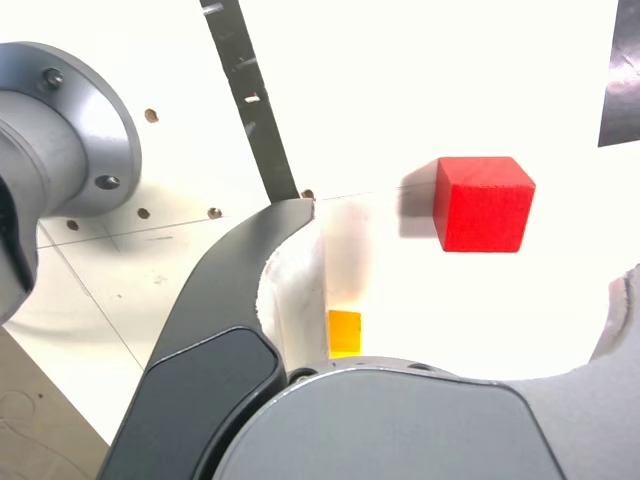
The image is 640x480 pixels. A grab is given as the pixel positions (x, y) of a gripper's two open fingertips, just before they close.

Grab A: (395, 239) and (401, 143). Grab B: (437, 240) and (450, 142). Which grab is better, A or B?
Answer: B

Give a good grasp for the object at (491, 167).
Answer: [[471, 257], [477, 120]]

